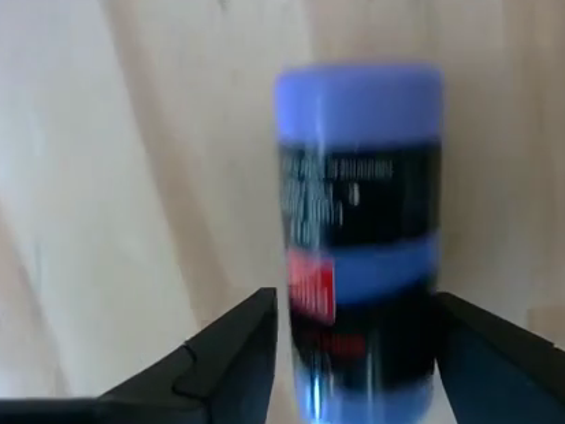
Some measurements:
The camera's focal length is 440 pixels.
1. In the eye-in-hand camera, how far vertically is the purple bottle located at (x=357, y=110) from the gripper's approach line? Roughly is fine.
5 centimetres up.
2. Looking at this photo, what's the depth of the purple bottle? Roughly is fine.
Approximately 8 centimetres.
